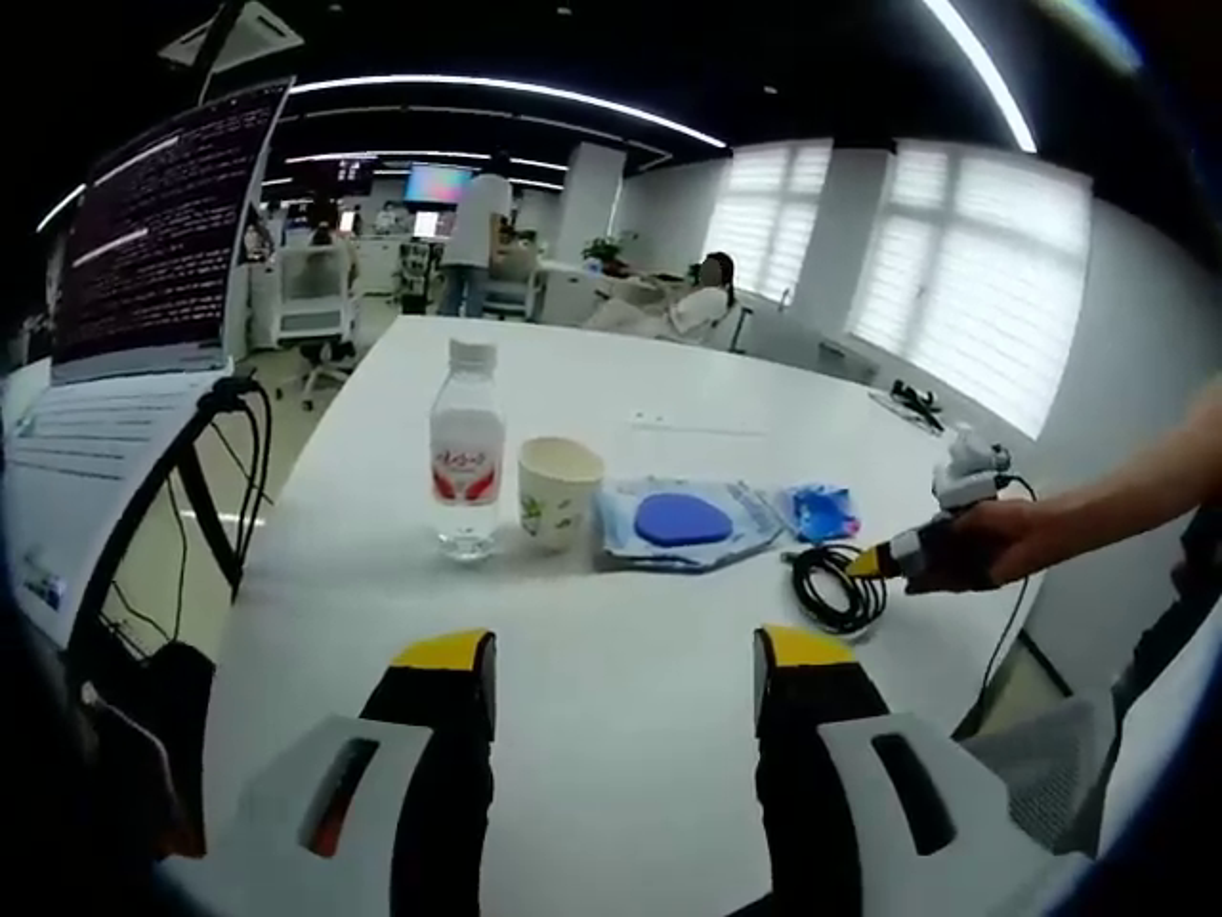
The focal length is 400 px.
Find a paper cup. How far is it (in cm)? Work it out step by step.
Pixel: (558, 469)
Edge pixels: (561, 438), (561, 549)
Apparent size = 549 - 438 = 111 px
Actual size ≈ 9.5 cm
Distance from the camera = focal length × actual size / apparent size = 400 × 9.5 / 111 = 34.2 cm
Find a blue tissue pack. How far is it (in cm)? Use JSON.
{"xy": [663, 524], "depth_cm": 39.5}
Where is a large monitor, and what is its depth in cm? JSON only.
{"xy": [430, 182], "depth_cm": 234.4}
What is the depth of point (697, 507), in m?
0.436
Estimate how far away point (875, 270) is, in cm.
244.0
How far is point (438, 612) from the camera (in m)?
0.258
